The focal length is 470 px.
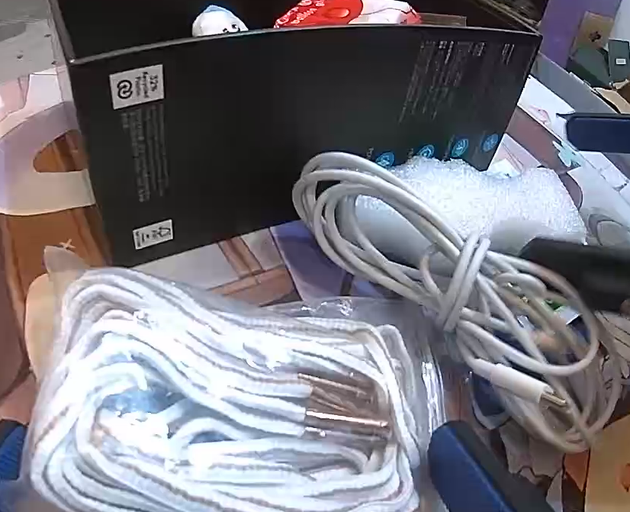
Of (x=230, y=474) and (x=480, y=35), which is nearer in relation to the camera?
(x=230, y=474)

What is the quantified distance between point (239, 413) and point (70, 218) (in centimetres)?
10.5

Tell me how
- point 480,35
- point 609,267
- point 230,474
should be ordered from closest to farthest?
point 230,474, point 609,267, point 480,35

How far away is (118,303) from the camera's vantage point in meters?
0.093

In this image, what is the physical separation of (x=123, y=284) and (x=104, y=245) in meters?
0.047

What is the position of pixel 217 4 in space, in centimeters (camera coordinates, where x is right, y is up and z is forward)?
(-4.3, 12.6, 20.6)

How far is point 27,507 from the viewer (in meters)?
0.070

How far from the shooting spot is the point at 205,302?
107mm

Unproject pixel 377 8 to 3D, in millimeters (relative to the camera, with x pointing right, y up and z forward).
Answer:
(31, 108, 185)

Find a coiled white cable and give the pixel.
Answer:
[451, 278]

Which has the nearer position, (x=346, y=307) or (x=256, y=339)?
(x=256, y=339)

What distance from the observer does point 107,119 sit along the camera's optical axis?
101 millimetres

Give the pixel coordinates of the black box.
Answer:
[275, 125]

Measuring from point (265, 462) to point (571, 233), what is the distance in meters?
0.132

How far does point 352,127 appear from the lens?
0.487 ft

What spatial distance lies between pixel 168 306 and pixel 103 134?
0.149 feet

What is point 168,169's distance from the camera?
122 millimetres

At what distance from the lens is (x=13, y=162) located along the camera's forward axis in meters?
0.169

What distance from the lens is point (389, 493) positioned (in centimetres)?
9.7
